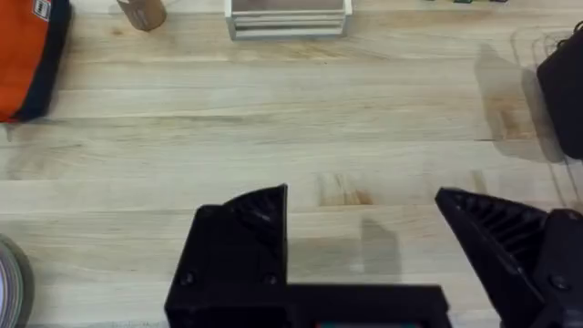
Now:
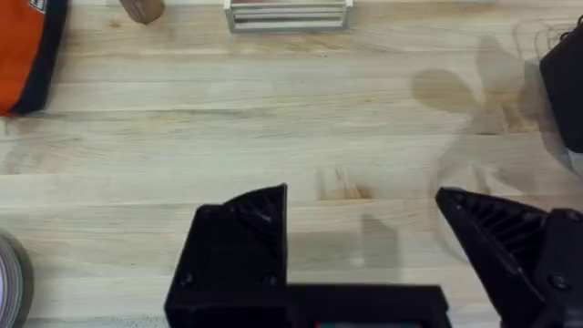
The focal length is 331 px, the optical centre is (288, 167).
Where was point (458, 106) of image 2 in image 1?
[457, 112]
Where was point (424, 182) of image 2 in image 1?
[425, 188]
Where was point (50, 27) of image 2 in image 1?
[53, 35]
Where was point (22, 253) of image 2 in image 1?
[22, 259]
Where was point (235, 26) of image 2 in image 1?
[236, 34]
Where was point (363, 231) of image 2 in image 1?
[364, 237]
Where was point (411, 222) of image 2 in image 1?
[411, 228]
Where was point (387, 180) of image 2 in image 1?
[387, 186]
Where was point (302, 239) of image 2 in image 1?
[302, 245]
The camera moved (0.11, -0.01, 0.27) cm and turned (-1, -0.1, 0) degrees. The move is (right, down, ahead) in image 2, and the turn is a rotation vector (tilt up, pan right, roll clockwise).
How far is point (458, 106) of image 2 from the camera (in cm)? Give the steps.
In image 1: (457, 112)
Lens distortion: small
Corrected for the turn = (457, 112) rotated by (1, 0.1, 0) degrees = (458, 106)
Parallax in x = 458 - 458 = 0 px, too small to triangulate
Estimated depth ≈ 49.3 cm
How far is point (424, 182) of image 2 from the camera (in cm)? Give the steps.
In image 1: (425, 188)
Lens distortion: small
Corrected for the turn = (425, 188) rotated by (1, 0.1, 0) degrees = (426, 182)
Parallax in x = 426 - 424 = 2 px, too small to triangulate
Estimated depth ≈ 46.2 cm
